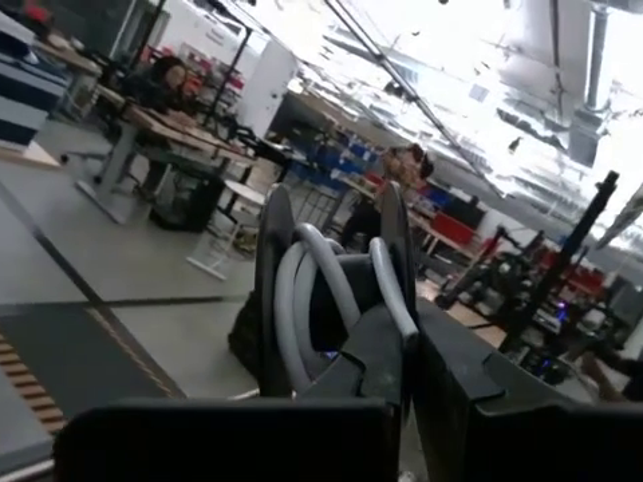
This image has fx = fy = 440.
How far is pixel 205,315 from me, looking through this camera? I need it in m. Around 2.855 meters.
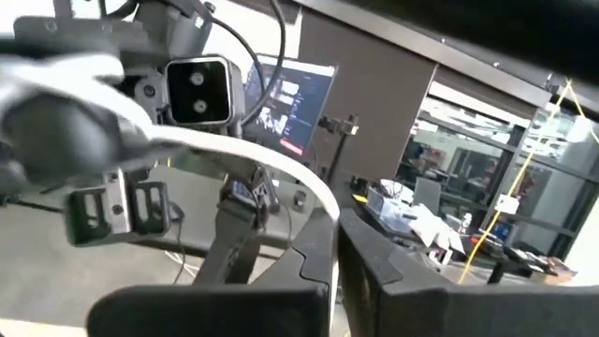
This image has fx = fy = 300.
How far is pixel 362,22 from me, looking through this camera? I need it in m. Around 3.099 meters.
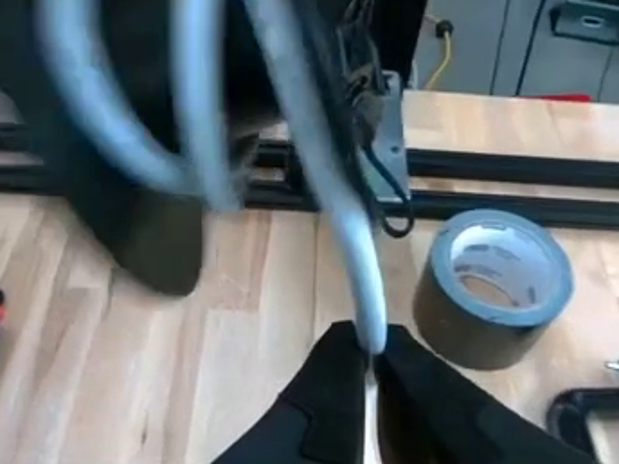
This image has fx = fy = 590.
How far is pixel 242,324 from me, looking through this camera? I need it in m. Around 0.471 meters.
